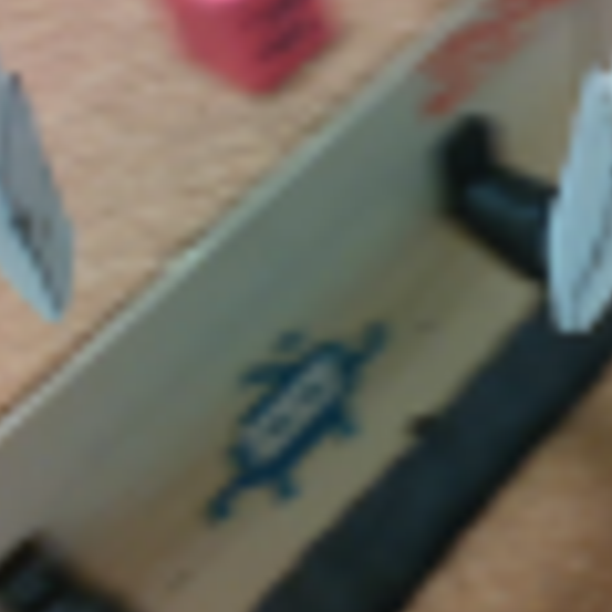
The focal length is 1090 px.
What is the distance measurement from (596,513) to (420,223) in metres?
0.193

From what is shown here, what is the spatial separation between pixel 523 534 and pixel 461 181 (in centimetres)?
19.8

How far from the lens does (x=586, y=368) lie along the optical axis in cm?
33.0

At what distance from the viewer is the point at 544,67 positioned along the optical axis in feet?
1.168

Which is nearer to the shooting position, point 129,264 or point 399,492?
point 129,264

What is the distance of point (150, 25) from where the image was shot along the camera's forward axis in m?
0.337

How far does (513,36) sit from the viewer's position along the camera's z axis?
13.12 inches

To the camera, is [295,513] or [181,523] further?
[295,513]

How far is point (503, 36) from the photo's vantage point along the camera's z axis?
12.96 inches

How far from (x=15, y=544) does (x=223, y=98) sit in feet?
0.445

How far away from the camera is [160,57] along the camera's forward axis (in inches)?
12.91

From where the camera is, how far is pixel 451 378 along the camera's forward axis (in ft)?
1.463

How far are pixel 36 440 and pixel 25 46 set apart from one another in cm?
13.3

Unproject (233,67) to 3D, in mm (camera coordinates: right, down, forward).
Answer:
(-20, -67, 303)

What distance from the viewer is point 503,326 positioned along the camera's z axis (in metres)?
0.452

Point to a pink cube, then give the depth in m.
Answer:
(243, 5), 0.277 m

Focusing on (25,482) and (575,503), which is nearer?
(25,482)

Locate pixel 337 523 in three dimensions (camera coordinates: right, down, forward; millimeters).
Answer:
(9, 62, 315)
